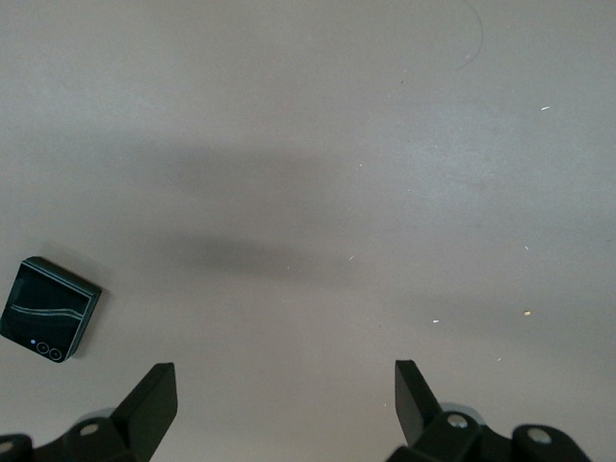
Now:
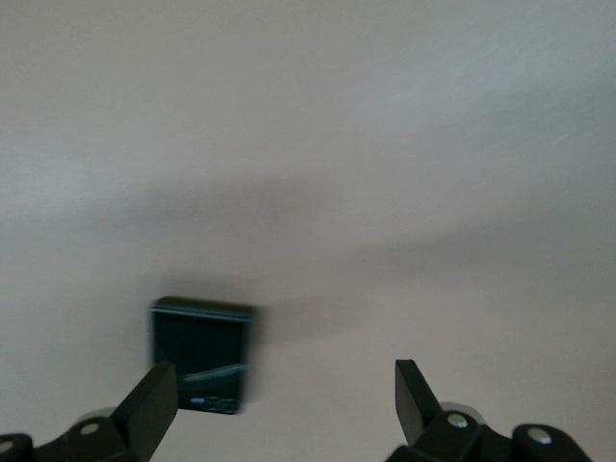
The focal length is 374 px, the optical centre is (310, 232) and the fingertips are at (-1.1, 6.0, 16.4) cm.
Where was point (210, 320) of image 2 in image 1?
[64, 287]
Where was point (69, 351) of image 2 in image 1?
out of view
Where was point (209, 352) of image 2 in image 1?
[55, 310]
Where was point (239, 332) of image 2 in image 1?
[82, 305]
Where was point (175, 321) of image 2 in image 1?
[39, 279]
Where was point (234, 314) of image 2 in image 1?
[85, 290]
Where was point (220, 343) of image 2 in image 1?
[66, 306]
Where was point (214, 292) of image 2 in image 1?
[78, 267]
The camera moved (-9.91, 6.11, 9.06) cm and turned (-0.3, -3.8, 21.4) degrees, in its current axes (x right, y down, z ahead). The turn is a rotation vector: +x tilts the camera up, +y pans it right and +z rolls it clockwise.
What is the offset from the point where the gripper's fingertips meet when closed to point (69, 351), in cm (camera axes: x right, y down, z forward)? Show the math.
Same point in image 1: out of view, so can't triangulate
Depth: about 28.6 cm
Right of the camera: about -18.7 cm
Down from the camera: about 9.3 cm
From the fingertips = (right, down, depth) - fingertips = (-18.7, 9.3, 28.6) - (-1.1, 6.0, 16.4) = (-17.6, 3.3, 12.2) cm
Between the fingers? no
